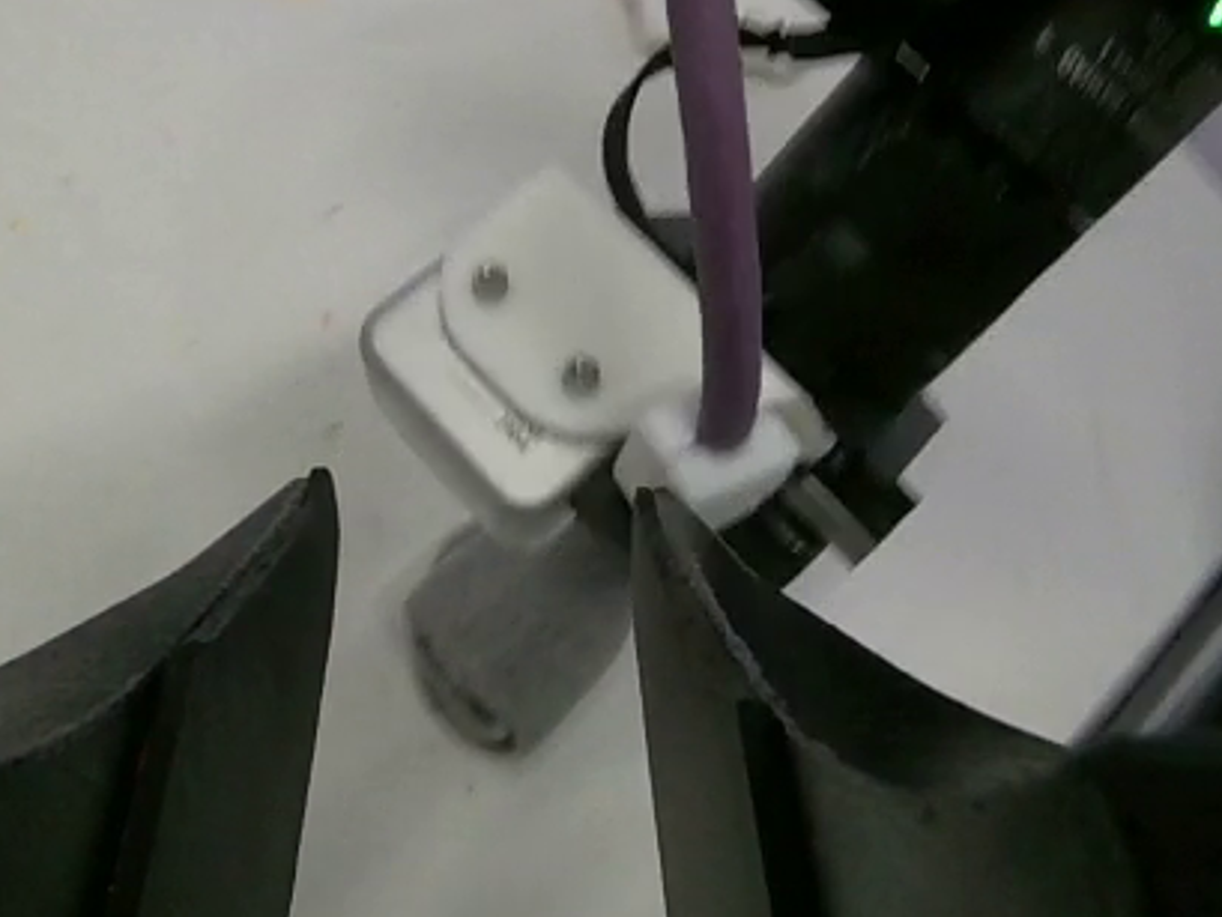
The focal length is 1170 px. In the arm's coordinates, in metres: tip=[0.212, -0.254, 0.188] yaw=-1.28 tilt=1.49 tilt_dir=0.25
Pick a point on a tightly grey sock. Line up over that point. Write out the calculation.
Tightly grey sock: pixel (518, 631)
Going straight down, the gripper lands at: (207, 808)
Gap right in the picture ≈ 0.063 m
Gap up in the picture ≈ 0.042 m
Picture right, in the arm's axes = (cos(yaw), sin(yaw)) = (cos(-1.28), sin(-1.28)) = (0.287, -0.958)
Picture up, in the arm's axes = (-sin(yaw), cos(yaw)) = (0.958, 0.287)
Move = gap right * picture right + gap up * picture up = 0.063 * (0.287, -0.958) + 0.042 * (0.958, 0.287) = (0.058, -0.048) m
Target = tip + move = (0.212, -0.254) + (0.058, -0.048) = (0.270, -0.302) m
Length of the move = sqrt(0.058^2 + (-0.048)^2) = 0.075 m
Lined up before moving (within 0.02 m)? 0.075 >= 0.02, so no
